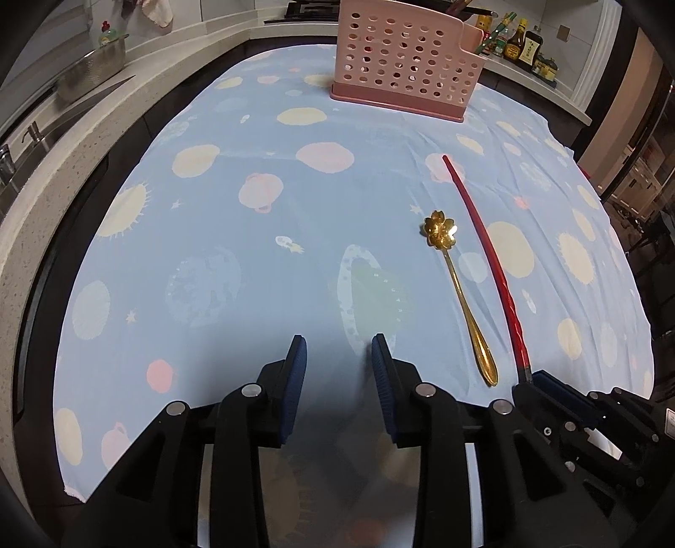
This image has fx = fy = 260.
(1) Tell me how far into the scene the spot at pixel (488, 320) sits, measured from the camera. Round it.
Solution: It's roughly 14 cm from the lens.
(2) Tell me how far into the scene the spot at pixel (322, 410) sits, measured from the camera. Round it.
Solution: It's roughly 11 cm from the lens.
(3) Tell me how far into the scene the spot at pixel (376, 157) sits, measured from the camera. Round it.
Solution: It's roughly 21 cm from the lens.
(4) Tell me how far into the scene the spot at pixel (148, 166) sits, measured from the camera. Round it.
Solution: It's roughly 20 cm from the lens.
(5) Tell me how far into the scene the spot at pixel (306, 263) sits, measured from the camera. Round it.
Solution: It's roughly 15 cm from the lens.
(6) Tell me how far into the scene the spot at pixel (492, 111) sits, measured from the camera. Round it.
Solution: It's roughly 34 cm from the lens.
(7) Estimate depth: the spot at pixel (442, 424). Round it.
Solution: 6 cm, roughly.
